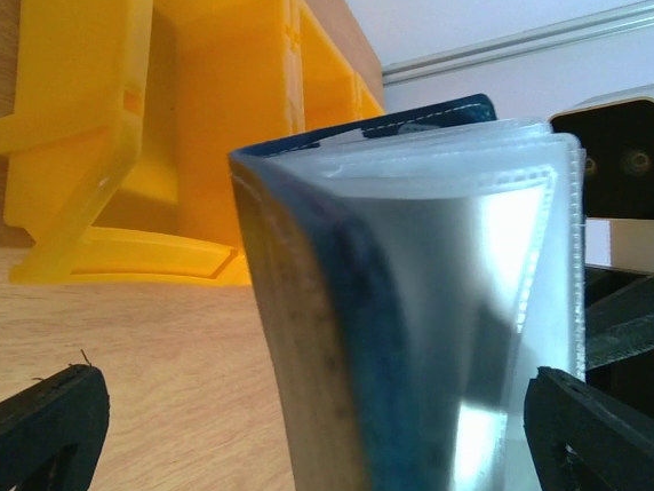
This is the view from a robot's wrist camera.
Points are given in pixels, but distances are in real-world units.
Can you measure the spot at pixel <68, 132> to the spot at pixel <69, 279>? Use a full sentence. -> Taking depth into account, the spot at pixel <68, 132> and the spot at pixel <69, 279> are 2.1in apart.
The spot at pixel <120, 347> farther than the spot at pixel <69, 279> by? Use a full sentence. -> The range offset of the spot at pixel <120, 347> beyond the spot at pixel <69, 279> is 2.3in.
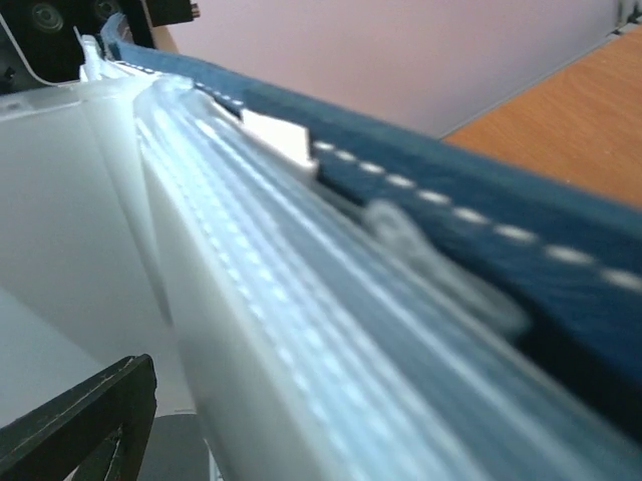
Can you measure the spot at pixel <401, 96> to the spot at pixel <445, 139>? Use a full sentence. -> Taking depth into account, the spot at pixel <401, 96> and the spot at pixel <445, 139> are 4.1in apart.
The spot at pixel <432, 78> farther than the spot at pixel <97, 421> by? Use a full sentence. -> The range offset of the spot at pixel <432, 78> beyond the spot at pixel <97, 421> is 23.2in.
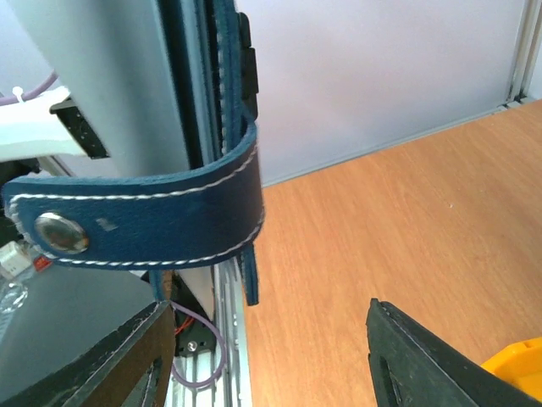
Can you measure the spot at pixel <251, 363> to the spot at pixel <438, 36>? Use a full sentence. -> Taking depth into account, the spot at pixel <251, 363> and the spot at pixel <438, 36> are 26.9in apart.
